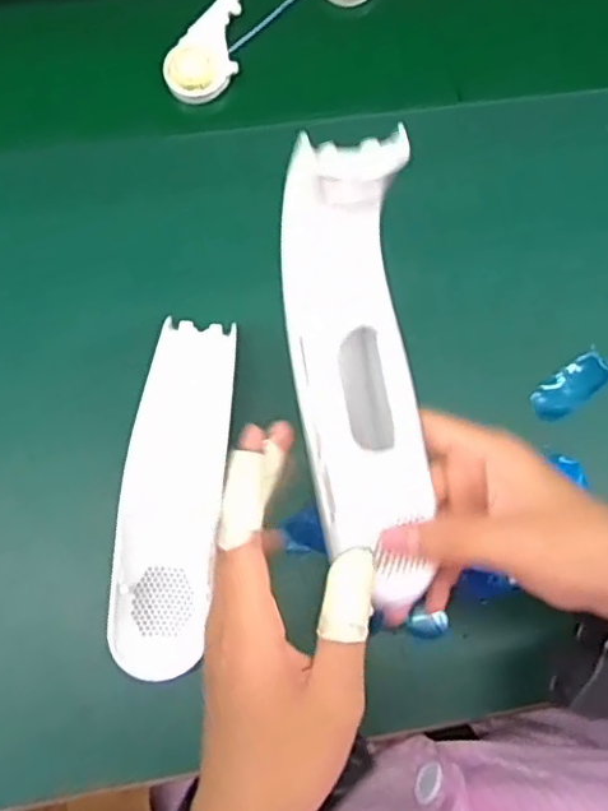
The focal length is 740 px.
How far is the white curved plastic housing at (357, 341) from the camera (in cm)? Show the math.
Edges: (347, 145), (378, 609)
Physical size ≈ 19.8 cm
Apparent size = √((378 − 347)² + (609 − 145)²) = 465 px
Depth = focal length × physical size ÷ apparent size = 740 × 19.8 ÷ 465 = 31.5 cm
